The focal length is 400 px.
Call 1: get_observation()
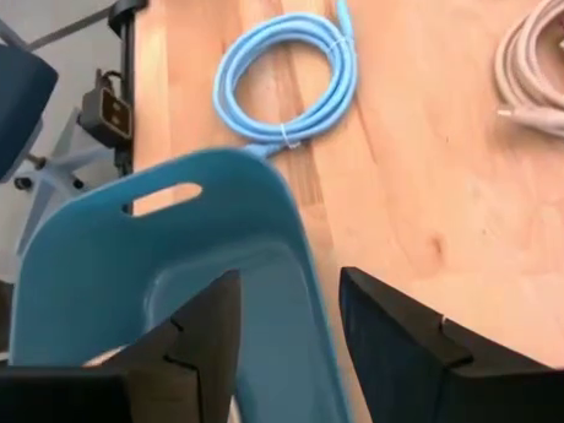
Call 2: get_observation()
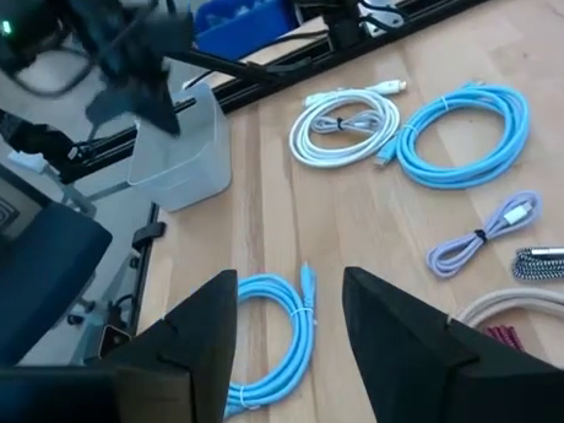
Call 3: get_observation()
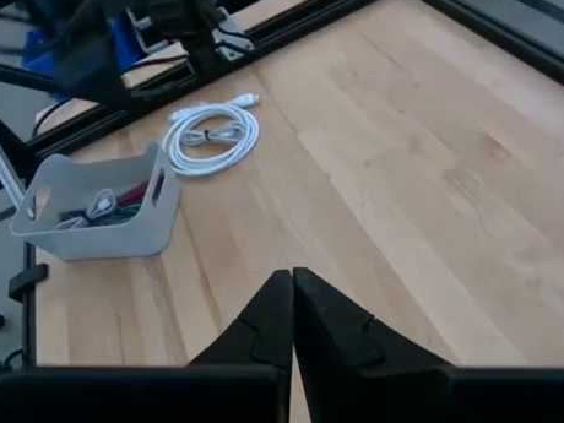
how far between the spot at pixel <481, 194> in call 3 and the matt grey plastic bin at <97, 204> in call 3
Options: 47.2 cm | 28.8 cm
47.2 cm

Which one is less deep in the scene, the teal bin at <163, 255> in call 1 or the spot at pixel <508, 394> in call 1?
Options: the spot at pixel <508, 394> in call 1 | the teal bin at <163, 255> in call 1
the spot at pixel <508, 394> in call 1

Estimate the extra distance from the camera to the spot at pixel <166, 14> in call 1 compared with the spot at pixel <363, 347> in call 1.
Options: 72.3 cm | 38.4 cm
38.4 cm

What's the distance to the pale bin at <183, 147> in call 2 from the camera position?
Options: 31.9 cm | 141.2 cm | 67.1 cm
67.1 cm

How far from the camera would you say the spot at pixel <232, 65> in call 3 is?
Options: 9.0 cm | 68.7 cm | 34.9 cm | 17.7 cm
68.7 cm

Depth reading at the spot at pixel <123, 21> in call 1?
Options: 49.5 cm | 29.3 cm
49.5 cm

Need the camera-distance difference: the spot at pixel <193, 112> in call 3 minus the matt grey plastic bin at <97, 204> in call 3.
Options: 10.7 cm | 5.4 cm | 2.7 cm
10.7 cm

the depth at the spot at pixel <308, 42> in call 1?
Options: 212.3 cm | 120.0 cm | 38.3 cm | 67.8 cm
38.3 cm

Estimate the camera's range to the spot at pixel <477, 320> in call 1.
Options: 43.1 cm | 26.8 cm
26.8 cm

